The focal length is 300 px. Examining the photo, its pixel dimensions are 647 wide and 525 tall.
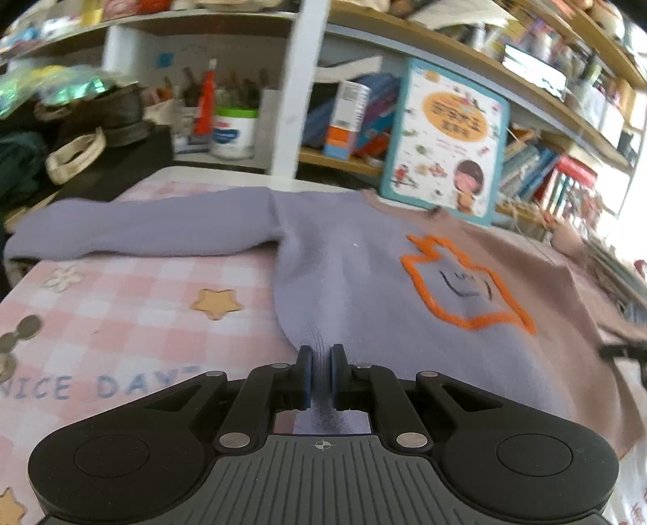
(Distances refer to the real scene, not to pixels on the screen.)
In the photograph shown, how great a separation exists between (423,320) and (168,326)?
6.99 inches

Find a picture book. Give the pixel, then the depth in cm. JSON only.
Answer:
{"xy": [445, 137], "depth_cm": 48.0}

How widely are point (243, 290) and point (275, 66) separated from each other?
652 millimetres

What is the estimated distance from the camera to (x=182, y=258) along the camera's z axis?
0.778 feet

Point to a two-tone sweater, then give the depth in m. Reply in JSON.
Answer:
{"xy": [347, 282], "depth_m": 0.224}

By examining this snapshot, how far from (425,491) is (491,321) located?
0.206 m

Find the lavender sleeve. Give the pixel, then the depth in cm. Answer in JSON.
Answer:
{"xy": [141, 230], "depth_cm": 23.7}

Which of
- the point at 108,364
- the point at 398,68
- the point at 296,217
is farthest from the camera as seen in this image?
the point at 398,68

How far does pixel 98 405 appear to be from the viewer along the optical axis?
11.5cm

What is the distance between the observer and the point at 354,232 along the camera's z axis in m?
0.300

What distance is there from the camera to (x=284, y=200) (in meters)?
0.322

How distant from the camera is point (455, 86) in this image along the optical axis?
1.479 feet

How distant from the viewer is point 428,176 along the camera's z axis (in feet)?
1.637

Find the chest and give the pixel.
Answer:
[464,282]

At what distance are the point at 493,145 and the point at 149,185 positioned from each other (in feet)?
2.021

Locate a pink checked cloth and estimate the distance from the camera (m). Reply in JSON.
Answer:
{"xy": [121, 306], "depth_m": 0.175}

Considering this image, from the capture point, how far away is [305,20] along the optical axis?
13.35 inches

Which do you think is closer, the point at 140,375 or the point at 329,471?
the point at 329,471

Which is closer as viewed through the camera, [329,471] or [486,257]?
[329,471]

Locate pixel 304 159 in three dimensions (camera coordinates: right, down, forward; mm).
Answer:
(-35, -207, 497)

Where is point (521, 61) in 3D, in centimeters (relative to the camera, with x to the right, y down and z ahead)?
(40.8, -45.2, 40.0)

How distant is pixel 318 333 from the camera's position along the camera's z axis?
17.1 centimetres
